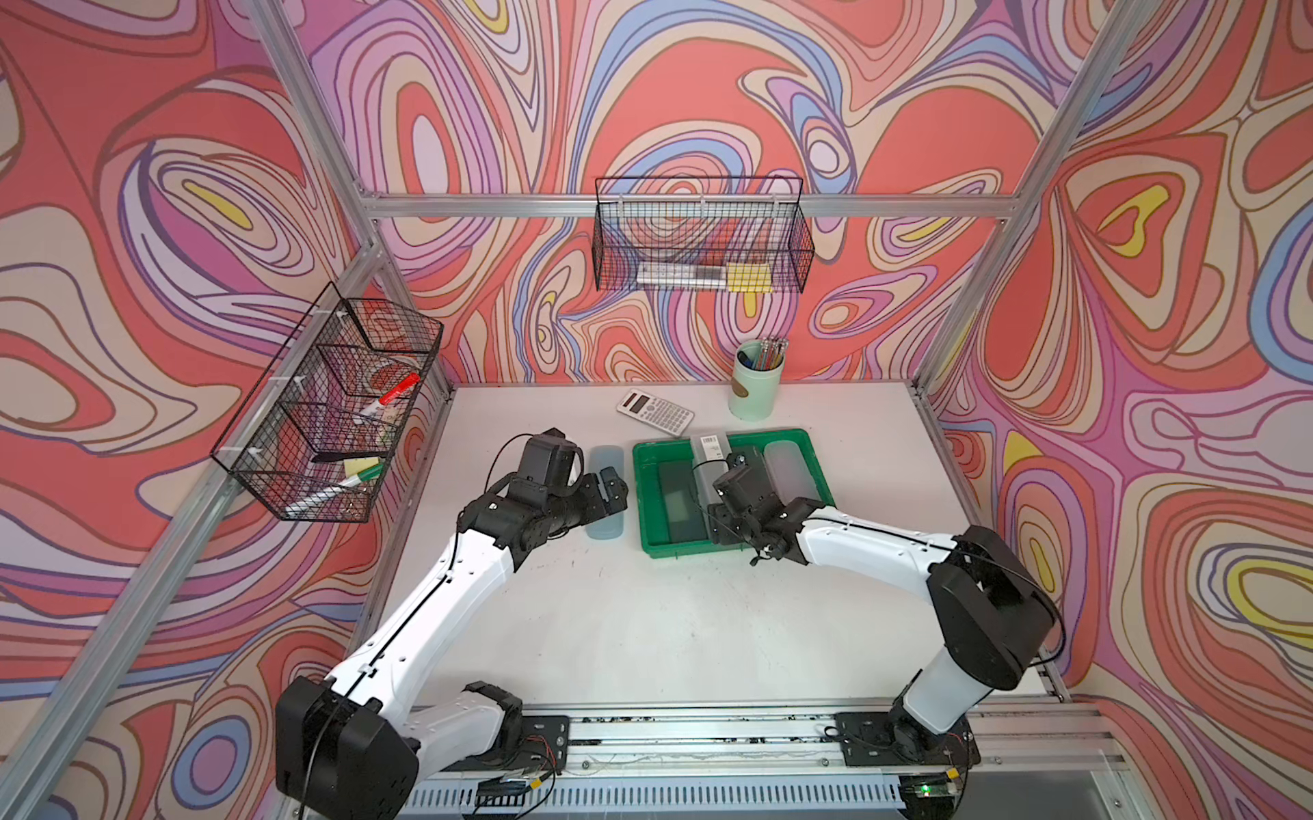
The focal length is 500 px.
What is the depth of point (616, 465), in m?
1.079
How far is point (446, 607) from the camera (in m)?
0.466
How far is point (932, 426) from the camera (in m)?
1.209
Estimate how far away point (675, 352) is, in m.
1.207
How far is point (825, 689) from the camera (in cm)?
81.0
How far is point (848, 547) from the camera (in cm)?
57.3
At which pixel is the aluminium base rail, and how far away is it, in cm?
(629, 760), 74.0 cm
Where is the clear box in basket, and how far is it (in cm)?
(703, 275), 83.6 cm
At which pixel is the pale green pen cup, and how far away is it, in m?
(753, 394), 1.093 m
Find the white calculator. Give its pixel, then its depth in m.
(669, 417), 1.150 m
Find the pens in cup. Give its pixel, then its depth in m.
(771, 350), 1.063 m
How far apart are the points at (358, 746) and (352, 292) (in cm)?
75.2
